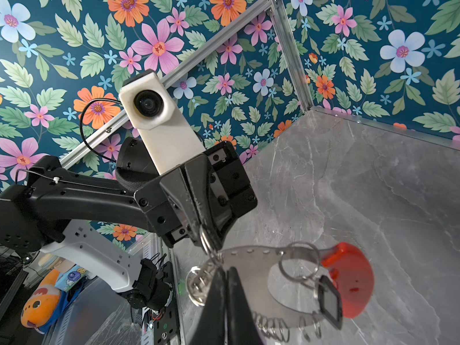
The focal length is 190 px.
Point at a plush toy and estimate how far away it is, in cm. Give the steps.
Location: (40, 306)
Edge pixels: (33, 292), (55, 308)
Size in pixels = sqrt((55 - 33)^2 + (308 - 292)^2) = 27 px
True size ≈ 10.0 cm
Depth = focal length * true size / size in pixels = 190 * 10.0 / 27 = 70.4 cm
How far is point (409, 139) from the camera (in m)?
0.470
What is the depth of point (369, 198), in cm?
43.2
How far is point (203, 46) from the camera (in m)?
0.606
